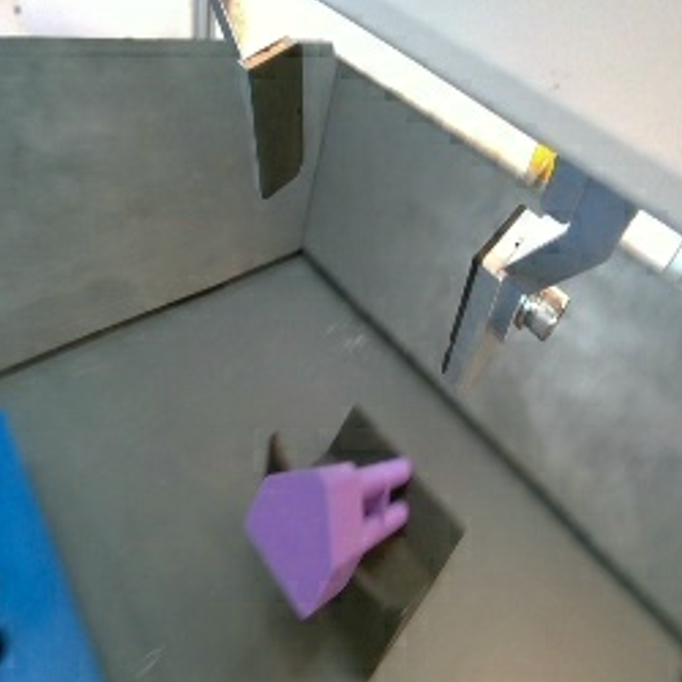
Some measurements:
How far away does the surface at (456, 432) sit from the point where this was shot?
a: 0.72 metres
b: 1.17 metres
c: 0.45 metres

c

is the camera less than 0.71 metres away from the surface at (203, 304)
a: No
b: Yes

b

For the log: distance between the surface at (36, 552) and the surface at (541, 544)?
a: 0.39 metres
b: 0.71 metres
c: 1.32 metres
d: 2.45 metres

a

Find which of the surface at (85, 137) and the surface at (527, 606) lies farther from the camera.
a: the surface at (527, 606)
b: the surface at (85, 137)

b

Straight-line distance, the surface at (527, 606) to the surface at (252, 432)?
a: 0.53 metres
b: 0.25 metres

b

How far would I have to move to get from the surface at (456, 432) to the surface at (203, 304) in a straight line?
a: 0.18 metres
b: 0.29 metres

b

Estimate the distance between the camera and the surface at (252, 432).
a: 0.27 metres
b: 0.38 metres

b

